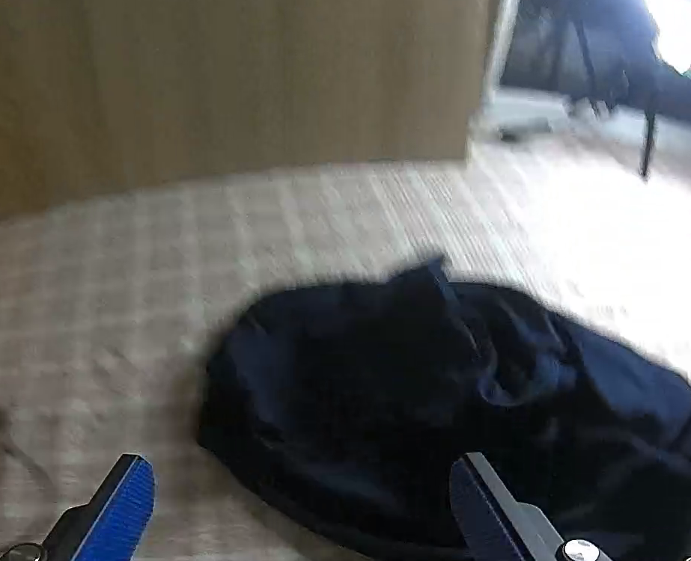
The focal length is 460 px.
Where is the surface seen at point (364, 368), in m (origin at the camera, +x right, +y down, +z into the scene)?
(0.013, 0.060, 0.314)

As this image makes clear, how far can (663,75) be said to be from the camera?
563mm

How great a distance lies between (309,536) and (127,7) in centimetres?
44.0

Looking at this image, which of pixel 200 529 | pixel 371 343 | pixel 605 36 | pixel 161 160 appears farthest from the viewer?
pixel 605 36

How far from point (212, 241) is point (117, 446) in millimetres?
198

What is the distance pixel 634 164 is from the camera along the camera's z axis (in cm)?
57.5

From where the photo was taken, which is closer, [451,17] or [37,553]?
[37,553]

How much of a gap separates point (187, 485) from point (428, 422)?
15.9 centimetres

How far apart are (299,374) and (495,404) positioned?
0.134m

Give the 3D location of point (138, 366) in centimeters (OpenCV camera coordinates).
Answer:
(-15.0, 6.1, 31.1)

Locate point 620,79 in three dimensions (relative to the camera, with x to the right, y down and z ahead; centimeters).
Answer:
(44.1, -33.3, 60.1)

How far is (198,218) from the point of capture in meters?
0.417

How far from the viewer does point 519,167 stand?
51.6 centimetres

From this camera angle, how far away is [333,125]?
0.441 m

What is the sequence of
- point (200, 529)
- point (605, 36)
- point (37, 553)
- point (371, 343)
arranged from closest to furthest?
point (37, 553) → point (200, 529) → point (371, 343) → point (605, 36)

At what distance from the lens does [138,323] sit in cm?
33.6

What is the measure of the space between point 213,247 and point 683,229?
569 mm

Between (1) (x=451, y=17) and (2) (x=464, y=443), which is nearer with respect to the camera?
(2) (x=464, y=443)

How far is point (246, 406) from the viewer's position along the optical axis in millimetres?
280

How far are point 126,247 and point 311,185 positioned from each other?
0.188m

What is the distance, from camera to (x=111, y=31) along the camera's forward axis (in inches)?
13.22

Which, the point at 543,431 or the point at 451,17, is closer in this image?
the point at 543,431

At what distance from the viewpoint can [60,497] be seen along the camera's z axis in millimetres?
239
